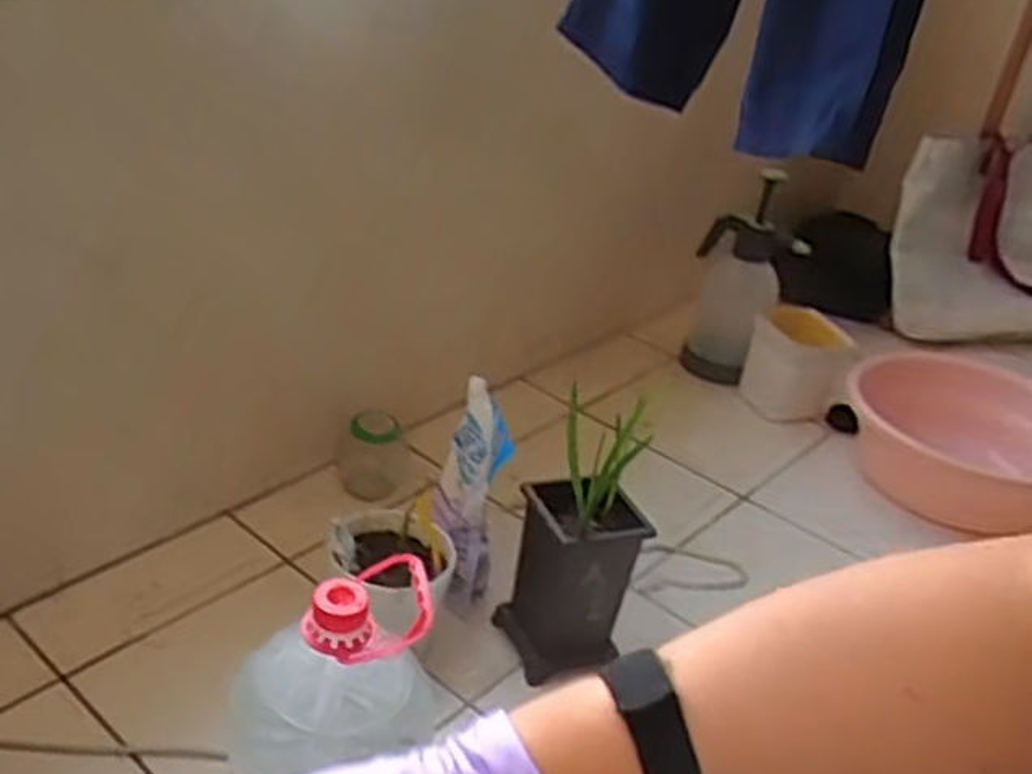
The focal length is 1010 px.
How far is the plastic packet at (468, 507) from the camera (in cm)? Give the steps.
Endpoints: (490, 393), (450, 596)
Real size: about 24.5 cm
Size in pixels = sqrt((490 - 450)^2 + (596 - 393)^2) = 207 px
Depth = focal length * real size / size in pixels = 1010 * 24.5 / 207 = 119.5 cm
